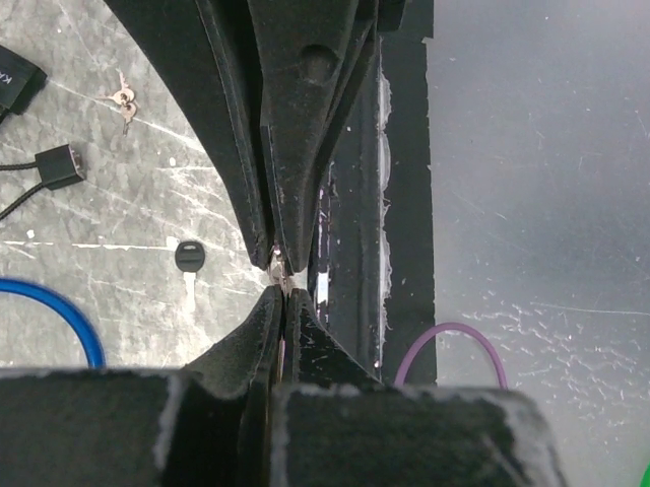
Turn the picture upside down. Is the black KAIJING padlock now to the left or right of the key located at <188, 253>?
A: left B: right
B
Which way would a fan aimed from the black KAIJING padlock at the key located at <188, 253> push the air, right or left as seen by the camera?
A: right B: left
A
In a NumPy image array indexed as img[row, col] with row 0 at the top, is the row index of the key located at <188, 253> larger than that of the black KAIJING padlock?
A: no B: yes
B
